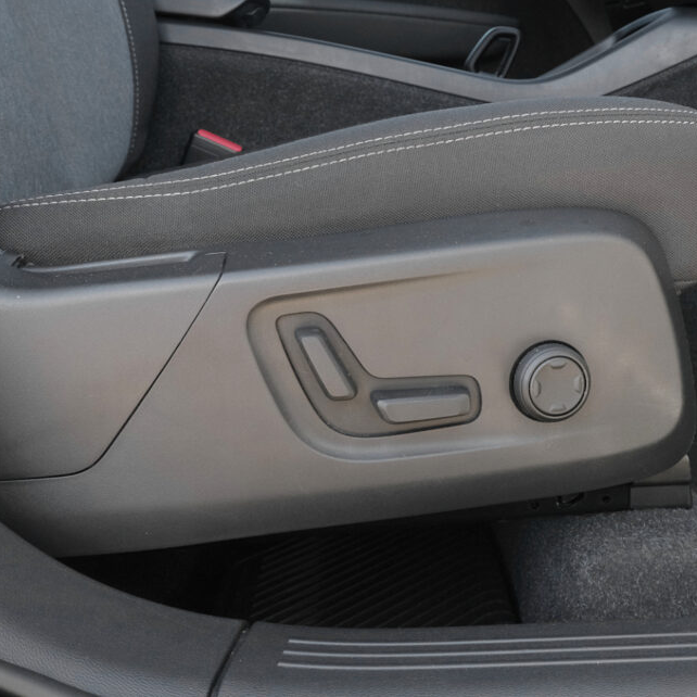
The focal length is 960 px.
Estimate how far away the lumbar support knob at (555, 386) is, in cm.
57.0
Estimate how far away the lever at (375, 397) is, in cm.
56.5
